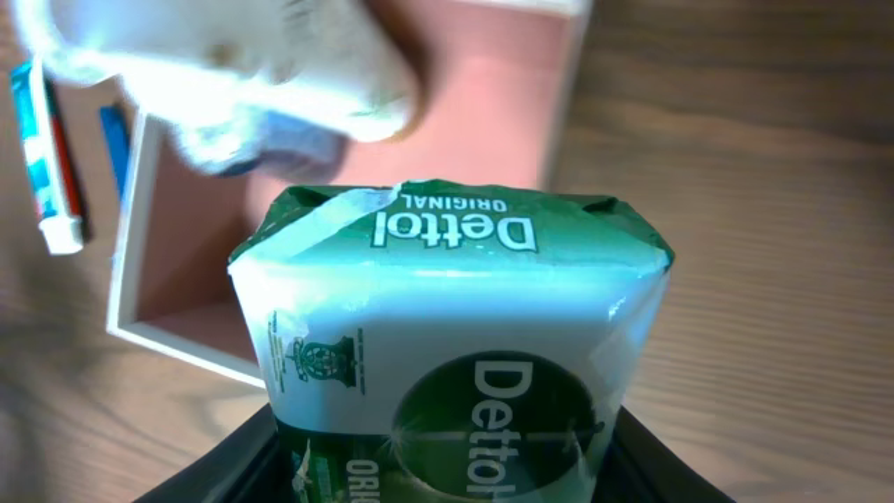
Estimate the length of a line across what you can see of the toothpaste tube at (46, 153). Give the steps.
Actual span ~ 14.4 cm
Edge pixels: (27, 63), (68, 253)
Span in the image = sqrt((68 - 27)**2 + (253 - 63)**2) = 194 px
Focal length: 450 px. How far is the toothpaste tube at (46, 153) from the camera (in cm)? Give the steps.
Distance = focal length * actual span / span in the image = 450 * 14.4 / 194 = 33.4 cm
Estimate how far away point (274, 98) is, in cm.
17.7
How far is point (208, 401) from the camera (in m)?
0.325
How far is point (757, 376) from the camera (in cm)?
25.5
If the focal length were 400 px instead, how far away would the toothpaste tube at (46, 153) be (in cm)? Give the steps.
Distance = focal length * actual span / span in the image = 400 * 14.4 / 194 = 29.7 cm
